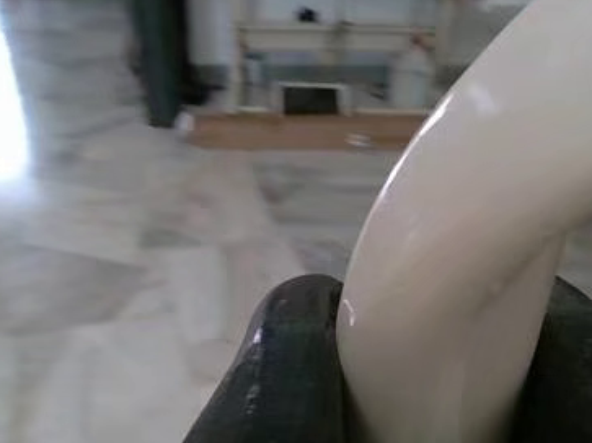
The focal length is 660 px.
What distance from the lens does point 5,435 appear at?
1.043m

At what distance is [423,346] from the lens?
0.204 ft

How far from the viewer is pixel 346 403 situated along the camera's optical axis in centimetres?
7.2

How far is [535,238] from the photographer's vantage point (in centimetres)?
5.6

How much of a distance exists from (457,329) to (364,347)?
0.033 feet

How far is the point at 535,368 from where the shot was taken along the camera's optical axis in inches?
2.62

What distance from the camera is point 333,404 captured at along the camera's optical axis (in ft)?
0.209

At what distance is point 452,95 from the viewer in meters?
0.063

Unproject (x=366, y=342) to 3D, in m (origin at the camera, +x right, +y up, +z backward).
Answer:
(0.007, -0.012, -0.066)

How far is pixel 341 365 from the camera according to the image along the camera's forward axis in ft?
0.230

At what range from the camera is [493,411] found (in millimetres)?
68

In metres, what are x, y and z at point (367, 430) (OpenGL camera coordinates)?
(0.008, -0.023, -0.072)

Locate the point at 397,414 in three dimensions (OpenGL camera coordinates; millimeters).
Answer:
(11, -20, -68)
